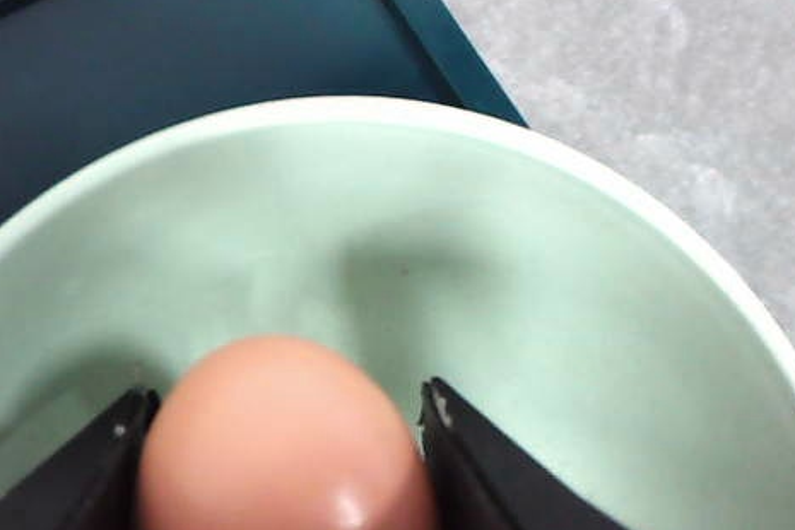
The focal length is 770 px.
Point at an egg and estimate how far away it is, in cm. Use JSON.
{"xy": [284, 503], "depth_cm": 9.1}
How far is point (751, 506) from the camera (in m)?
0.110
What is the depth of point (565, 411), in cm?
13.3
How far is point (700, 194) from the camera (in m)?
0.175
